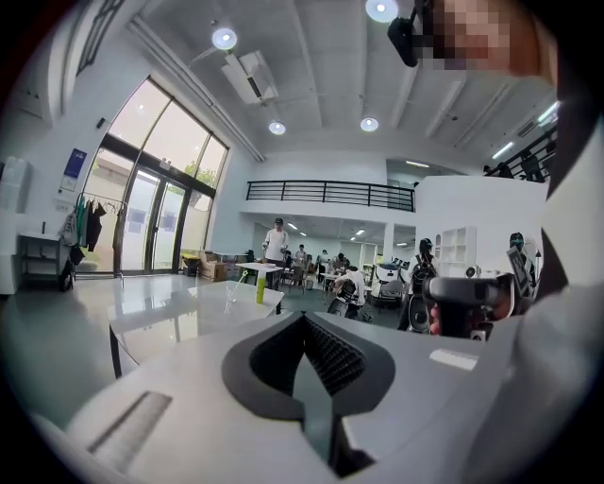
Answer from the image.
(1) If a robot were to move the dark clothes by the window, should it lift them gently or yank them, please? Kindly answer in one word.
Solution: Gently
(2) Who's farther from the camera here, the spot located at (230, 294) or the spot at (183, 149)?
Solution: The spot at (183, 149).
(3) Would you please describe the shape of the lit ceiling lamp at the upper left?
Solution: The lamp is round.
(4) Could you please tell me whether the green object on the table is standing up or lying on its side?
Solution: It is standing upright.
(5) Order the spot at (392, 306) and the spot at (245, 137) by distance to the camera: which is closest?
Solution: The spot at (392, 306).
